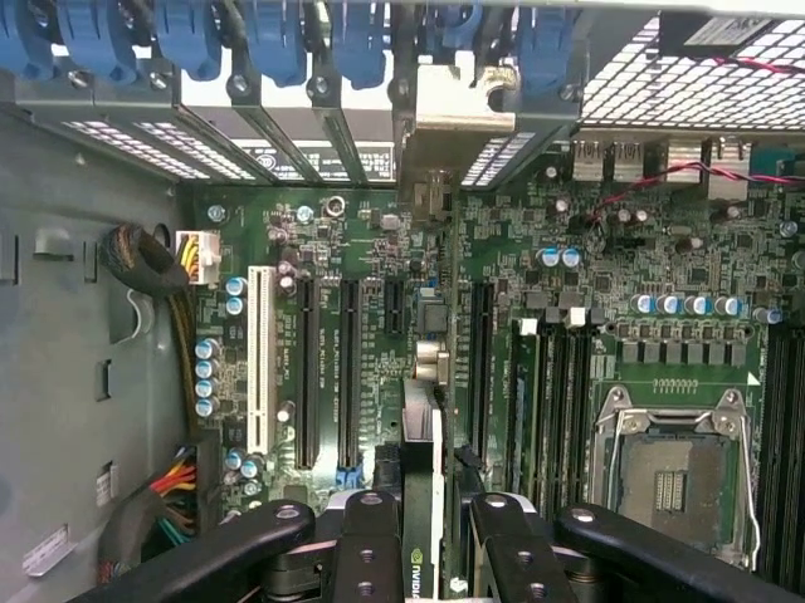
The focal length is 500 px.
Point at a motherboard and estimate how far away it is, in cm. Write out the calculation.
Pixel: (588, 338)
Opposite edges: (198, 356), (765, 376)
Apparent span = √((765 − 198)² + (376 − 356)²) = 567 px
Actual span ≈ 27.0 cm
Distance = focal length × actual span / apparent span = 500 × 27.0 / 567 = 23.8 cm
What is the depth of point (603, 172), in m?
0.223
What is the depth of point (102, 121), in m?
0.136
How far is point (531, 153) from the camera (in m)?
0.162
